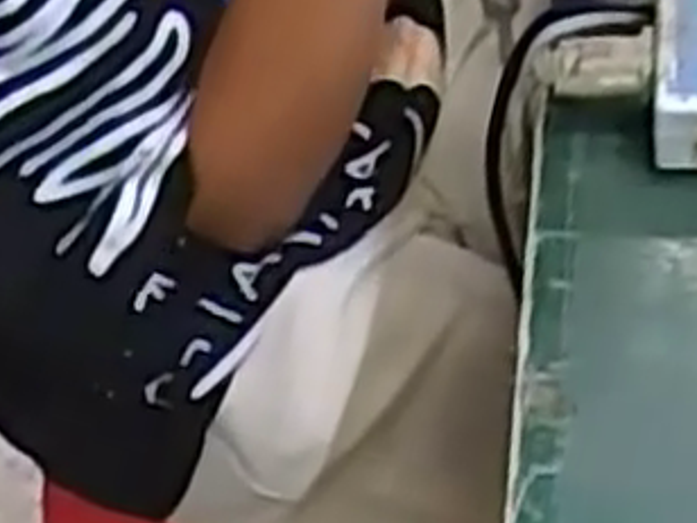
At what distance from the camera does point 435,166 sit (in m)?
0.86

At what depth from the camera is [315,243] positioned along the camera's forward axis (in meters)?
0.77

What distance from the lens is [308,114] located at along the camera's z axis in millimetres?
715

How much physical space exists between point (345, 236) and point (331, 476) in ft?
0.38

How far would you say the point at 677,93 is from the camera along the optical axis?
546 millimetres

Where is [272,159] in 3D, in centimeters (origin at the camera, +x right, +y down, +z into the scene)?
(-3.4, -4.6, 73.7)

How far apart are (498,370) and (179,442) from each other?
15.8 cm

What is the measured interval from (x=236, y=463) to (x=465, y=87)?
9.50 inches

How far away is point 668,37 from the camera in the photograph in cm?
59.3

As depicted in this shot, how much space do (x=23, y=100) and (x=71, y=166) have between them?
0.04m

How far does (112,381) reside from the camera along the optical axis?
0.77 m

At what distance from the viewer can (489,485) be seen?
765mm

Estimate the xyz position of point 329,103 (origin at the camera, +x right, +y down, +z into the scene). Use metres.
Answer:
(-0.008, -0.069, 0.708)

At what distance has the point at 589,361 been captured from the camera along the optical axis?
493mm

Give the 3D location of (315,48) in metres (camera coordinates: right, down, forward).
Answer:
(-0.013, -0.089, 0.686)

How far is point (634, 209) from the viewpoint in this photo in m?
0.55
